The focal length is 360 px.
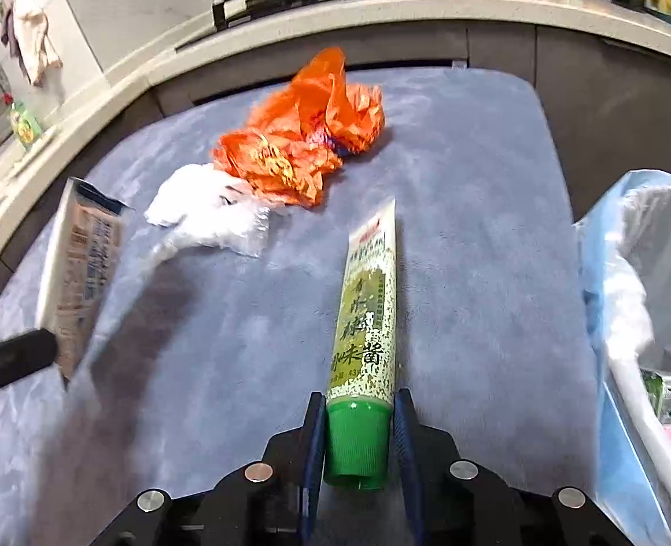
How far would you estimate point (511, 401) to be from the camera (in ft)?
0.410

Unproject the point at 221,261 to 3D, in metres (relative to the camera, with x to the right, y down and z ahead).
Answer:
(-0.073, -0.008, 0.224)

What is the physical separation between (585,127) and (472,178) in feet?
1.746

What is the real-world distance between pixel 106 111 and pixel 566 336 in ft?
2.677

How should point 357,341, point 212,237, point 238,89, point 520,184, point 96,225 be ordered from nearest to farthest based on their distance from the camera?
point 357,341 < point 96,225 < point 520,184 < point 212,237 < point 238,89

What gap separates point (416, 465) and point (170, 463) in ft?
0.431

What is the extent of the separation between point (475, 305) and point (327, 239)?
0.094 m

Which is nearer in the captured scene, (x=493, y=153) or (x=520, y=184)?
(x=520, y=184)

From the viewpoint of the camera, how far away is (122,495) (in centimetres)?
14.0

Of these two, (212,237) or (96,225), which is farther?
(212,237)

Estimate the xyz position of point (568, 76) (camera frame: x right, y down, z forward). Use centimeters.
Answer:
(39.1, -36.1, 46.0)

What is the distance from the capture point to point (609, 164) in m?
0.552

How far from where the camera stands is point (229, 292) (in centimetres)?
20.5

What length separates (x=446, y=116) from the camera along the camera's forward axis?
0.275 meters

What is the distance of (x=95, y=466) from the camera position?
0.155 metres

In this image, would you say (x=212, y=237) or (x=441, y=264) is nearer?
(x=441, y=264)

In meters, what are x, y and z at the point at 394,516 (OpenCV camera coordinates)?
(0.021, 0.089, 0.110)

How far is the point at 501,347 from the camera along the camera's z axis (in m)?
0.141

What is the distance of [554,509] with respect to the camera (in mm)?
53

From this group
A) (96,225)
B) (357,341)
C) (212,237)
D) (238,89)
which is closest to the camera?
(357,341)

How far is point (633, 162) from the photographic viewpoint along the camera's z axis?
0.520 meters

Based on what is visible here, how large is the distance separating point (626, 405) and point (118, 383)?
268mm

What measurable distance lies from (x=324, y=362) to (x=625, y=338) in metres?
0.136
